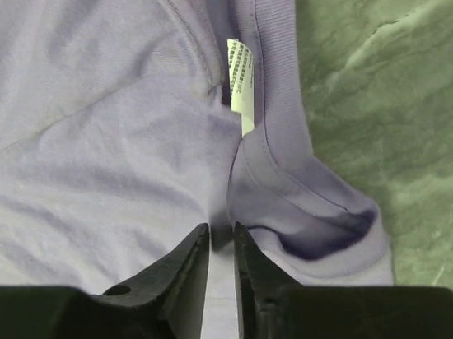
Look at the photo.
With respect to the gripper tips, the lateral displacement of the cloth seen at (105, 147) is 6.4 cm left.
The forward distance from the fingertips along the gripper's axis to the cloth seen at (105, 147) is 4.9 cm.
